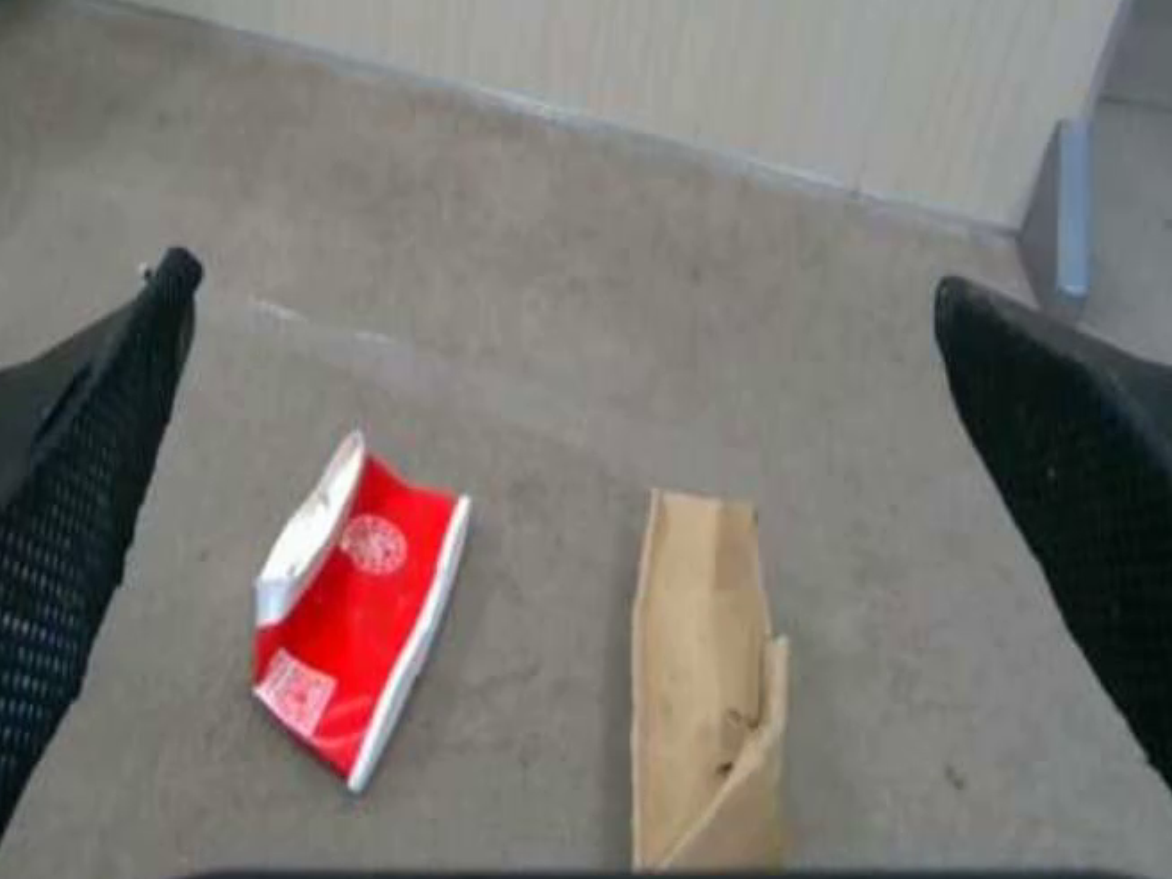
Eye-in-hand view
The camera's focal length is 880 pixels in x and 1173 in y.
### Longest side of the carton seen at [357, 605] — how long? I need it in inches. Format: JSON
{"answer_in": 5.9}

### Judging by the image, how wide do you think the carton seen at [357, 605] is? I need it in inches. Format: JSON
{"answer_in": 3.9}

